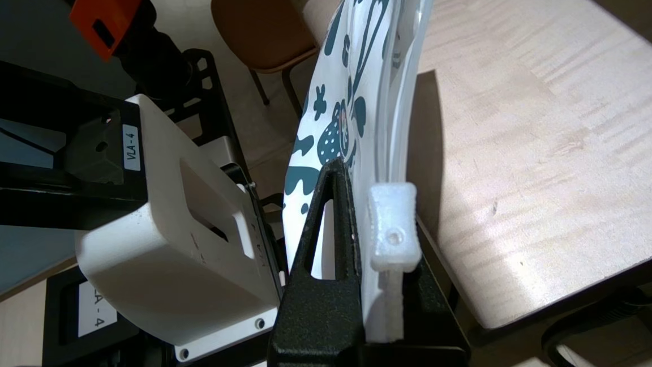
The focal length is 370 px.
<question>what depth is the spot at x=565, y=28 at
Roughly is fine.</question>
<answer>Approx. 31 cm</answer>
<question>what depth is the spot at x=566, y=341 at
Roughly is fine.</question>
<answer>Approx. 87 cm</answer>
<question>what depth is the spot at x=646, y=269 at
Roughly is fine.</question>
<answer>Approx. 23 cm</answer>
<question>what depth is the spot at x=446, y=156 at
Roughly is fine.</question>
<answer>Approx. 30 cm</answer>
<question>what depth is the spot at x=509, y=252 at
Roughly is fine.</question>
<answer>Approx. 25 cm</answer>
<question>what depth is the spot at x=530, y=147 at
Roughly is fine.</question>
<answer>Approx. 28 cm</answer>
